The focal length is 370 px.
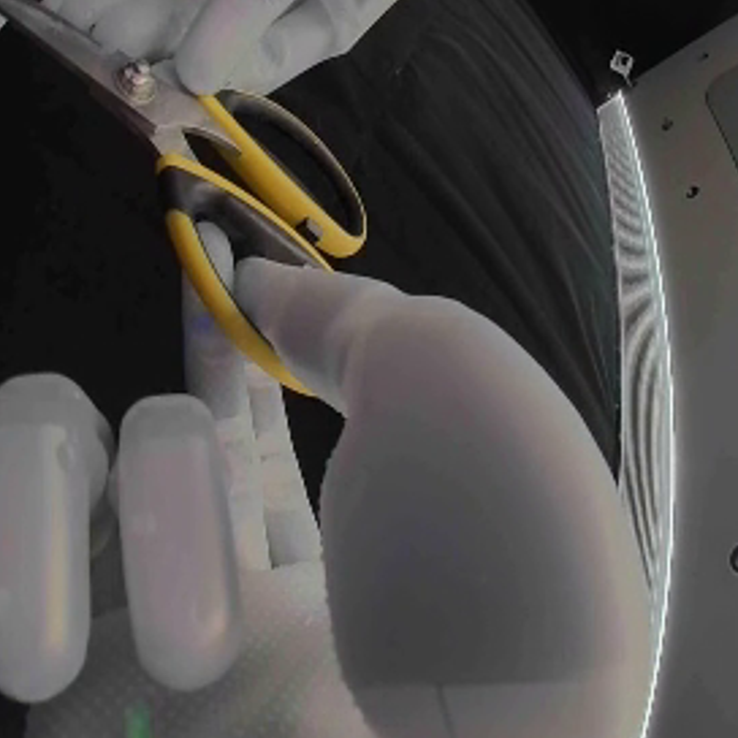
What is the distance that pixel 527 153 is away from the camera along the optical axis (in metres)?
1.167

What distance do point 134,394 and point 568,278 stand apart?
1307mm

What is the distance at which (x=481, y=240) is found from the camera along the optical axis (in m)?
0.895

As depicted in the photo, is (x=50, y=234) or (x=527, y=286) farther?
(x=527, y=286)

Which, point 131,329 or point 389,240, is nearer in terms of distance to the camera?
point 131,329

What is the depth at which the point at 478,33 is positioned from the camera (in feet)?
3.811

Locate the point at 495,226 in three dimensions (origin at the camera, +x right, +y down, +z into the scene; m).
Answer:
(0.345, -0.309, 0.944)

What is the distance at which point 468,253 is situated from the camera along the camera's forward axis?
85.0cm

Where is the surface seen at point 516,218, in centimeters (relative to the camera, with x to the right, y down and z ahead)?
(44.8, -36.2, 102.9)

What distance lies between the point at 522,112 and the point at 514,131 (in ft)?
0.548

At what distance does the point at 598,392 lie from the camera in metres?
1.211

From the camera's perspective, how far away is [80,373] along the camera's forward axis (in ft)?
1.180

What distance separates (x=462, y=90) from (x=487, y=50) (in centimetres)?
37.9

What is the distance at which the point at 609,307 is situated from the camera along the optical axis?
140.2cm

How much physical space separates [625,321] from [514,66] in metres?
0.990

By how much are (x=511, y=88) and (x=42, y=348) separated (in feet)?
5.081

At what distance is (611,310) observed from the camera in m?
1.420

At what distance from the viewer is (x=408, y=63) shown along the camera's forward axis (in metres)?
0.853

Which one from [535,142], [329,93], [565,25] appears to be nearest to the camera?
[329,93]

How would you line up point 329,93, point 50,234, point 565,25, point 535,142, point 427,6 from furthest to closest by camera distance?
point 565,25 > point 535,142 > point 427,6 > point 329,93 > point 50,234

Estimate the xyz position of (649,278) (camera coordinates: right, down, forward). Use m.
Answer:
(1.278, -0.336, 1.386)

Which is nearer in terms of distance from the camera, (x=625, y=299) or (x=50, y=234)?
(x=50, y=234)
